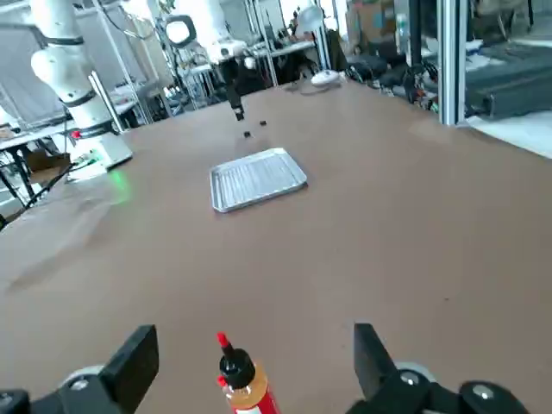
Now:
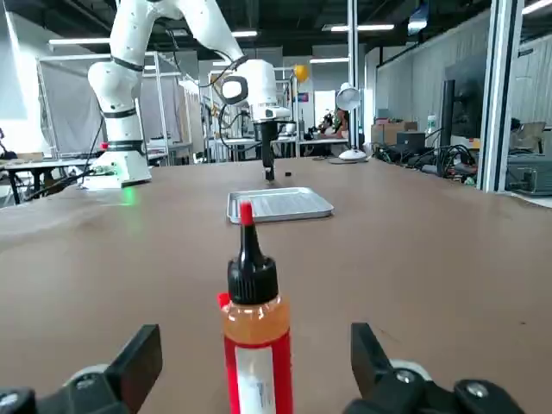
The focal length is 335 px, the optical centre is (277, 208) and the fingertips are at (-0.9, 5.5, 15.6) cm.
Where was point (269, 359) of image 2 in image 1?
[257, 410]
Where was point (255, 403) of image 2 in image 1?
out of view
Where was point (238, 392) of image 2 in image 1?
out of view
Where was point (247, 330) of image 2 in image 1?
[242, 402]
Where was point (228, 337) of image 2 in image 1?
[231, 406]
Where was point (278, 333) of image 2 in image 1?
[261, 394]
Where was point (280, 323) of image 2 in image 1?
[262, 391]
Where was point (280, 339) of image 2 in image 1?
[264, 398]
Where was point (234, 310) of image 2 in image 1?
[229, 391]
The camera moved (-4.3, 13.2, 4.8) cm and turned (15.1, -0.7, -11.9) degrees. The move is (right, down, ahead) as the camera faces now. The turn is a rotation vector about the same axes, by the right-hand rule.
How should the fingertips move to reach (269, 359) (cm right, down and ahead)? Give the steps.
Same point in image 1: (257, 410)
Lens distortion: small
With the camera's turn undone = (257, 410) rotated by (-15.1, 0.7, 11.9) degrees = (196, 545)
Shift in y = 545 - 359 = 186 px
Pixels from centre = 545 - 208 = 337 px
Depth = (focal length · move down - pixels from centre · move ahead) / shift = (335 · 13.2 - 337 · 4.8) / 186 = (4422 - 1617.6) / 186 = 2804.4 / 186 = 15.1 cm
Right of the camera = (x - centre x) · depth / focal length = (269 - 277) · 15.1 / 335 = -0.4 cm
Down from the camera = (y - centre y) · depth / focal length = (359 - 208) · 15.1 / 335 = 6.8 cm
Offset = (right, down, depth) - fingertips = (-0.4, 6.8, 15.1) - (-0.9, 5.5, 15.6) = (0.5, 1.3, -0.5) cm
Between the fingers? maybe
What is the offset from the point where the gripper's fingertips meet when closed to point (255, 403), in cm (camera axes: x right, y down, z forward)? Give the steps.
Same point in image 1: out of view, so can't triangulate
Depth ≈ 15.3 cm
Right of the camera = (x - centre x) · depth / focal length = (255 - 277) · 15.3 / 335 = -1.0 cm
Down from the camera = (y - centre y) · depth / focal length = (403 - 208) · 15.3 / 335 = 8.9 cm
Offset = (right, down, depth) - fingertips = (-1.0, 8.9, 15.3) - (-0.9, 5.5, 15.6) = (-0.1, 3.4, -0.3) cm
Between the fingers? no
